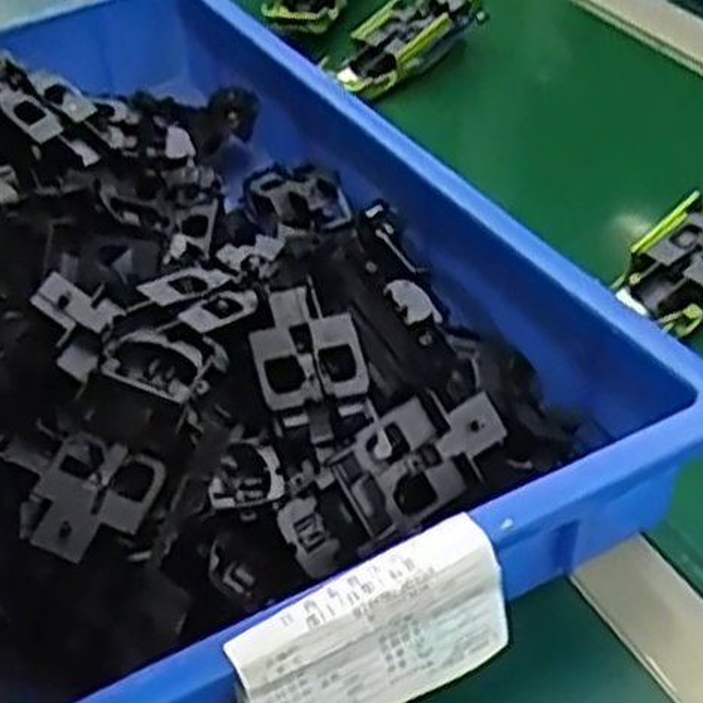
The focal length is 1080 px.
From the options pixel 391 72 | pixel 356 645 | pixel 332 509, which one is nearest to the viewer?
pixel 356 645

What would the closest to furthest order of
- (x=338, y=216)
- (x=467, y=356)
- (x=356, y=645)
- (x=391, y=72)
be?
(x=356, y=645)
(x=467, y=356)
(x=338, y=216)
(x=391, y=72)

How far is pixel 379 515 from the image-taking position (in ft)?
1.374

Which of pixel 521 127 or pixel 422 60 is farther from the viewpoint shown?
pixel 521 127

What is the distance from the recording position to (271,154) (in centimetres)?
71.3

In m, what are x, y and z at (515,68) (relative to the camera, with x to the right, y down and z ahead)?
(0.157, -0.272, 1.081)

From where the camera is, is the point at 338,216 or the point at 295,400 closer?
the point at 295,400

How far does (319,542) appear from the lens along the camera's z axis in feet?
1.348

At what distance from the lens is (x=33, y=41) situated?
74.2 centimetres

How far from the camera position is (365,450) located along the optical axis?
1.409 feet

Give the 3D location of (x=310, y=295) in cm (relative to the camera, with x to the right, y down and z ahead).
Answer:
(-1.8, -2.3, 46.1)

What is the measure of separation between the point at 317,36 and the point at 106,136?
309 millimetres

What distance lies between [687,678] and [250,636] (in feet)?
0.592

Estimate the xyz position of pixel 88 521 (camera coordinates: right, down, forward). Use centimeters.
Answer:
(-9.9, 6.4, 39.9)

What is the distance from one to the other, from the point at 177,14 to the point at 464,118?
38.7 centimetres

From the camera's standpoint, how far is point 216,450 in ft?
1.268

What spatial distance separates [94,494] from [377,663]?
0.412 feet

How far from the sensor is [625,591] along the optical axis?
1.485 ft

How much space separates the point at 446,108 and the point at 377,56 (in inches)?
11.04

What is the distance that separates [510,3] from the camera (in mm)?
1016

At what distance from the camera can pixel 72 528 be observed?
15.44 inches

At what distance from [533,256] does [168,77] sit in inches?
16.29

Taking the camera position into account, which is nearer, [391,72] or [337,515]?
[337,515]
